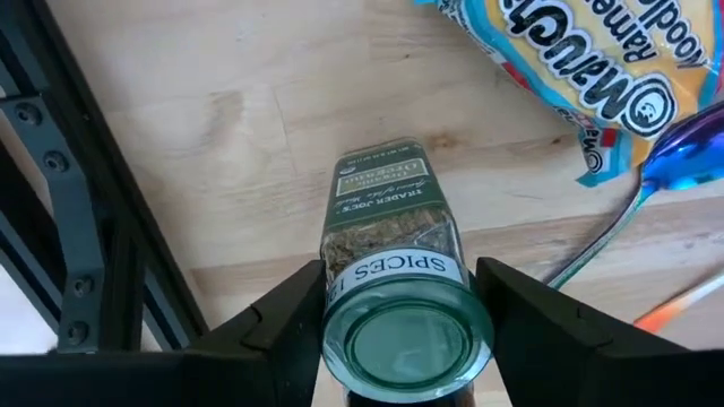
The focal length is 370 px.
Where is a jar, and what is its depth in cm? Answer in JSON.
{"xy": [395, 282], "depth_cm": 8.1}
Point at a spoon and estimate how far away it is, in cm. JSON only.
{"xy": [690, 153], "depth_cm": 16.0}
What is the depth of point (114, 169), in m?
0.171
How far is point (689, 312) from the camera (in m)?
0.221
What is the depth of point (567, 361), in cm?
6.4
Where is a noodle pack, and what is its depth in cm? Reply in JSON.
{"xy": [588, 68], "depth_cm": 12.2}
